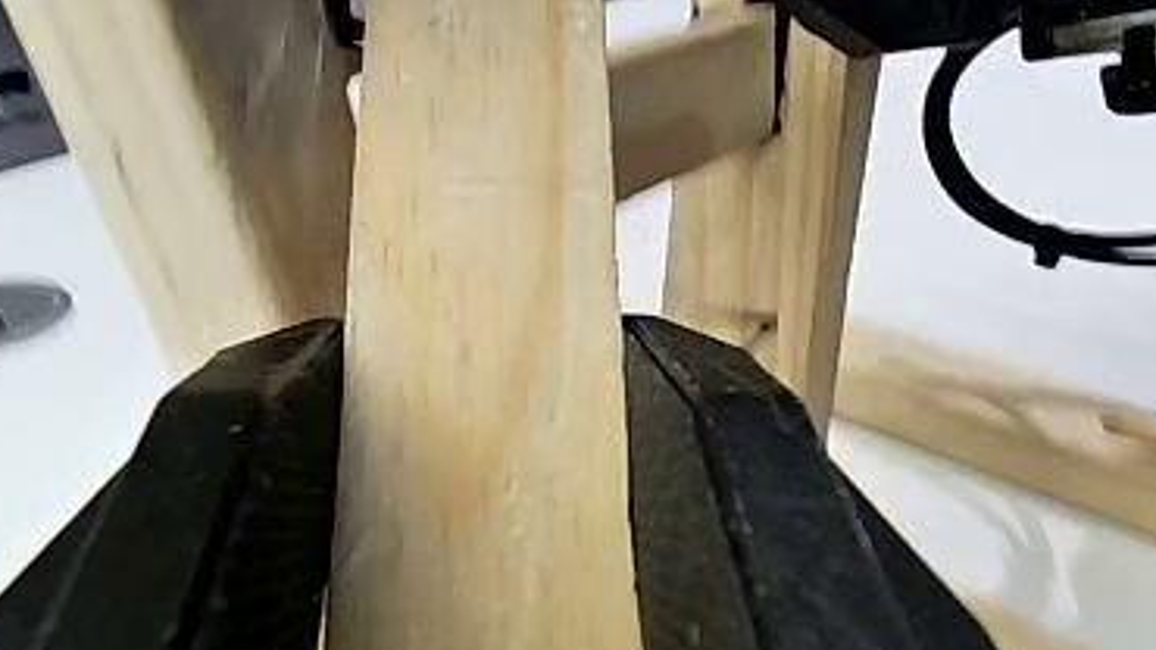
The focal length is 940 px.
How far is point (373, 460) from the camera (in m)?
0.088
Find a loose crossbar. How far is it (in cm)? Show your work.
Location: (488, 164)
Edges: (348, 312), (617, 312)
Size in the image = 617 - 348 = 269 px
True size: about 2.7 cm
Distance = focal length * true size / size in the image = 940 * 2.7 / 269 = 9.4 cm
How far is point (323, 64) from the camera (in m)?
0.120
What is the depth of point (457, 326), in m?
0.093
